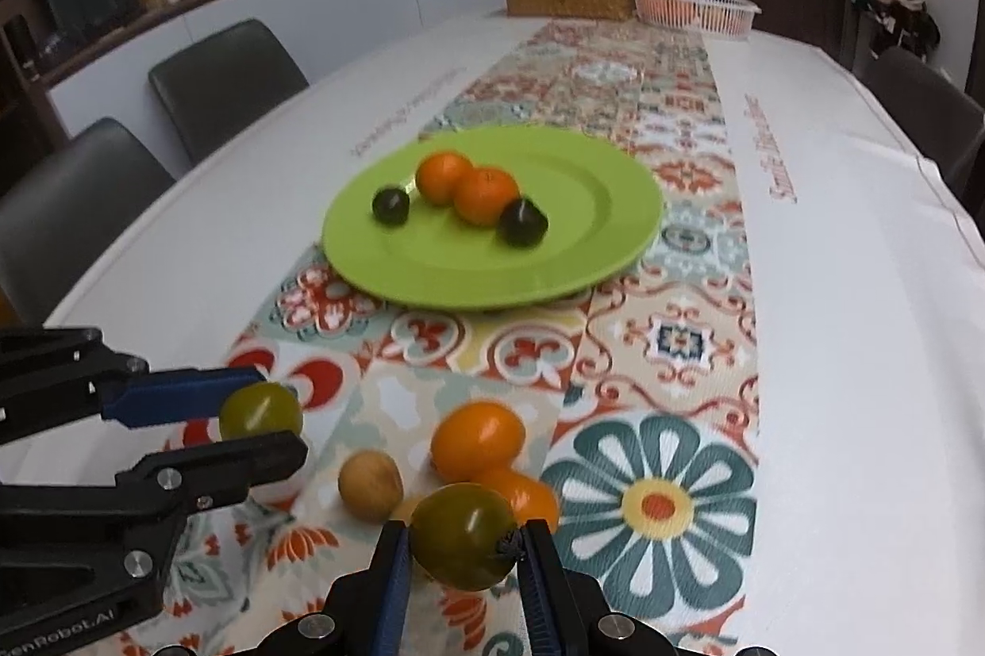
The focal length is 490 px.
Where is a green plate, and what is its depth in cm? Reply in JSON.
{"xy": [600, 201], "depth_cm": 29.1}
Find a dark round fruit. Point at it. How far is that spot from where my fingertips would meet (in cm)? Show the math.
Where the fingertips would meet: pixel (468, 536), depth ≈ 12.9 cm
Dark round fruit: pixel (521, 226), depth ≈ 26.3 cm
Ahead = object depth − fingertip depth = 26.3 − 12.9 = 13.4 cm
Right of the fingertips ≈ 3.1 cm
Down from the fingertips ≈ -13.6 cm
Straight-line distance = √(ahead² + right² + down²) = √(13.4² + 3.1² + (-13.6)²) = 19.3 cm
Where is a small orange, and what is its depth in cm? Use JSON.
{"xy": [441, 172], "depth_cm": 28.9}
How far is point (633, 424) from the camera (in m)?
0.20
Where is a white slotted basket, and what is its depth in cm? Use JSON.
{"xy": [675, 14], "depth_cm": 63.8}
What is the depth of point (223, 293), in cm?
31.0
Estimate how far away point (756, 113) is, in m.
0.40
